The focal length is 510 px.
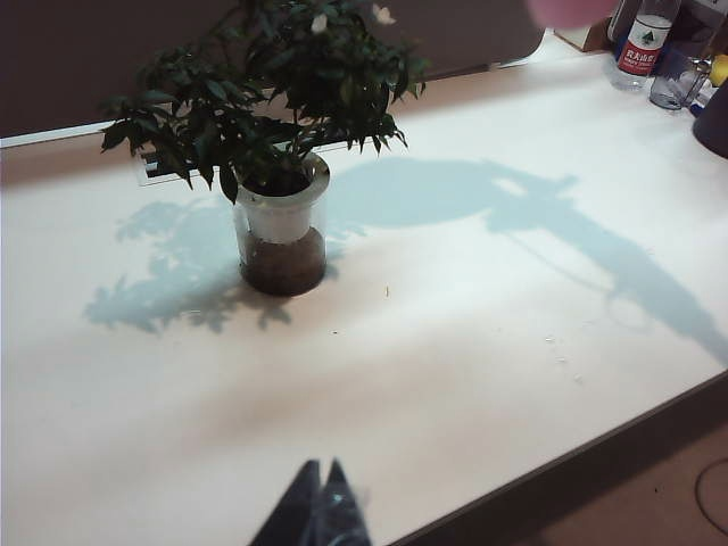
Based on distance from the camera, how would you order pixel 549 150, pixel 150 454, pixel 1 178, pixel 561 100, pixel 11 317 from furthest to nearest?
pixel 561 100 → pixel 549 150 → pixel 1 178 → pixel 11 317 → pixel 150 454

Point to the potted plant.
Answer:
(278, 149)

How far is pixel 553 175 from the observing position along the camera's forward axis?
0.824 meters

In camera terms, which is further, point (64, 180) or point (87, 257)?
point (64, 180)

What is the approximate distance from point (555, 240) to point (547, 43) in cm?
69.6

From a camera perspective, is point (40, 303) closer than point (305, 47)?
No

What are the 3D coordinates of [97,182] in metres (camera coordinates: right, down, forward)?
(-0.386, -0.128, 0.726)

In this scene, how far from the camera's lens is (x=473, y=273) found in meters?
0.657

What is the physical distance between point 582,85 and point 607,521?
0.935 m

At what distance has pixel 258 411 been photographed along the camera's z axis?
50.4 centimetres

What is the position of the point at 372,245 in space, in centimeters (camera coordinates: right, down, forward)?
(-0.2, -3.9, 68.1)

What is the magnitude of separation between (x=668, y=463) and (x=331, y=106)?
1.250m

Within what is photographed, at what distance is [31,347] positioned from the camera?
534 millimetres

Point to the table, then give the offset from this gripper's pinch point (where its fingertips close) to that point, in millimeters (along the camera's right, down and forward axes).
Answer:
(478, 375), offset (121, 70, 456)

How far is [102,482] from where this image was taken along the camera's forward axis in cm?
44.7

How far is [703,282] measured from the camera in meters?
0.677

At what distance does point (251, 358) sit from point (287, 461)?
0.120 metres

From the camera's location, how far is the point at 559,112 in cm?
97.0

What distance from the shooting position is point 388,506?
0.451m
